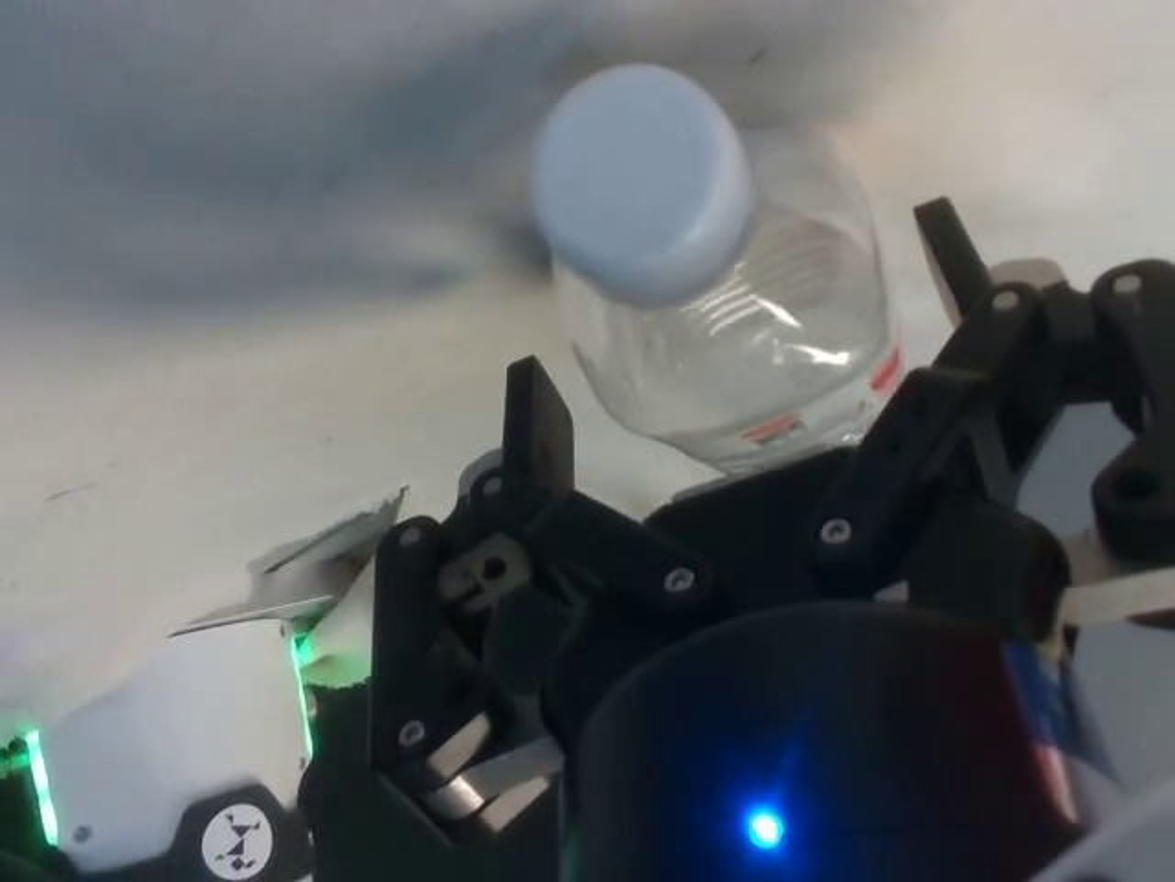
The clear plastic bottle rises six centimetres from the tabletop.
